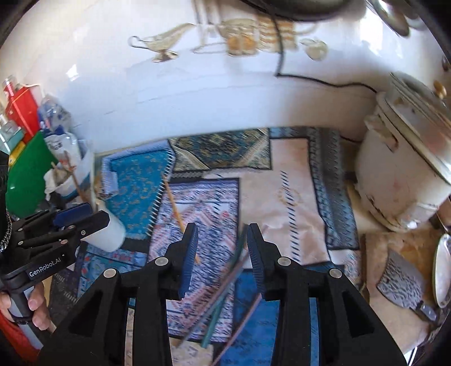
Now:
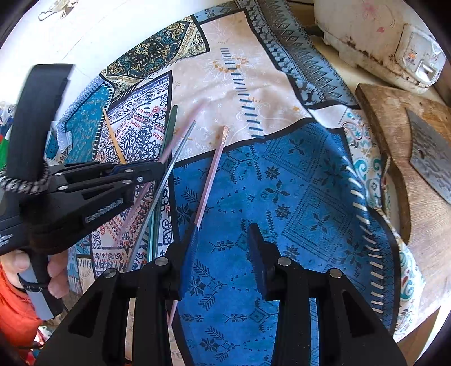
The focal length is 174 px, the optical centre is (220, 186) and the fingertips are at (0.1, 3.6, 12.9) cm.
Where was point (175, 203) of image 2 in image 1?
[237, 295]
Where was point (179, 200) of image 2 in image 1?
[240, 294]
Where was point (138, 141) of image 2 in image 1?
[208, 239]
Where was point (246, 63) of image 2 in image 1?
[300, 202]
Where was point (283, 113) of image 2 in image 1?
[315, 253]
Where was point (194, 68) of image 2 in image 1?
[260, 187]
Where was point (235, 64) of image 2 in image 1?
[293, 202]
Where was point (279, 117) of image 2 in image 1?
[312, 256]
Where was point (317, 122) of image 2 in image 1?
[331, 261]
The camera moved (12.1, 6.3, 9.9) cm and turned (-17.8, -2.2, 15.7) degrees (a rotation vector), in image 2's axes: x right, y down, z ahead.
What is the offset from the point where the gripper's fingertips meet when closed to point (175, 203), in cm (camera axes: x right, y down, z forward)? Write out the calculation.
Match in image 1: (237, 295)
Lens distortion: too large to triangulate
Depth by eye ≈ 18.0 cm
Right of the camera = (x − centre x) × depth / focal length = (175 − 220) × 18.0 / 174 = -4.7 cm
Down from the camera = (y − centre y) × depth / focal length = (203 − 186) × 18.0 / 174 = 1.8 cm
Offset = (right, down, depth) − fingertips = (-4.7, 1.8, 18.0) − (0.1, 3.6, 12.9) = (-4.8, -1.8, 5.1) cm
Between the fingers? no
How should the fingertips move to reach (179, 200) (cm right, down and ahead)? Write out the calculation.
Match in image 1: (240, 294)
Lens distortion: too large to triangulate
Depth by eye ≈ 18.0 cm
Right of the camera ≈ -4.4 cm
Down from the camera ≈ 1.5 cm
Offset = (right, down, depth) − fingertips = (-4.4, 1.5, 18.0) − (0.1, 3.6, 12.9) = (-4.5, -2.1, 5.1) cm
Between the fingers? no
